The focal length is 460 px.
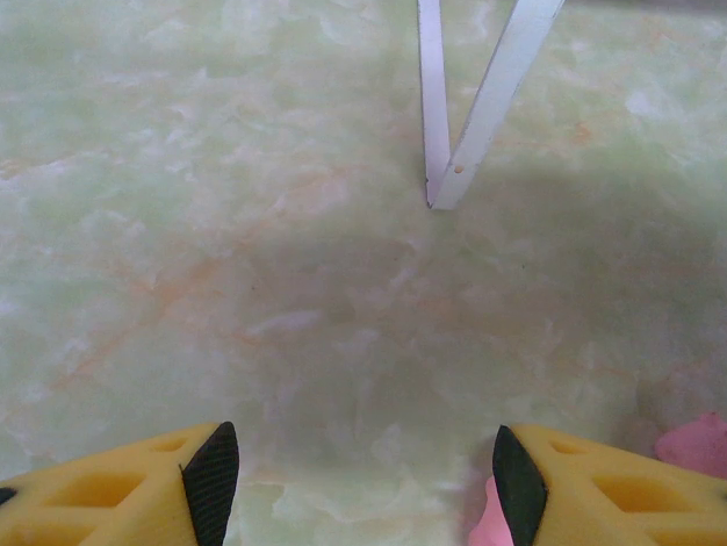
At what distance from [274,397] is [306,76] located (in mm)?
155

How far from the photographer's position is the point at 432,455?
0.17 metres

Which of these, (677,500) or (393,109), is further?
(393,109)

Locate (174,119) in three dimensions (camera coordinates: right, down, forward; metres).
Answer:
(-0.088, -0.072, 0.211)

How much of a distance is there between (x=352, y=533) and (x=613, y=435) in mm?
110

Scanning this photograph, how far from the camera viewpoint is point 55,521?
5.8cm

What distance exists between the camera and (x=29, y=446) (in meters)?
0.16

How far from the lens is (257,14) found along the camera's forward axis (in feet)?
0.78

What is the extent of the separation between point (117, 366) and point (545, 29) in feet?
0.59

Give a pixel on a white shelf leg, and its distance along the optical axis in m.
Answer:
(438, 101), 0.227 m

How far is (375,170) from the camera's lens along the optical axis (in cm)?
21.2

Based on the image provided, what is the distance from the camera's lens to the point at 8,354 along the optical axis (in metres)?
0.17

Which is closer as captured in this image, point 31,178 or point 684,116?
point 31,178

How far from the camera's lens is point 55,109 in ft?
0.68

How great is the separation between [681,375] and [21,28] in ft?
1.13

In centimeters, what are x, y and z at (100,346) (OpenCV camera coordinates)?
(-10.1, 2.8, 17.4)

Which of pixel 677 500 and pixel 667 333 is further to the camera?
pixel 667 333

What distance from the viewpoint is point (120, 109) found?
21.0 cm
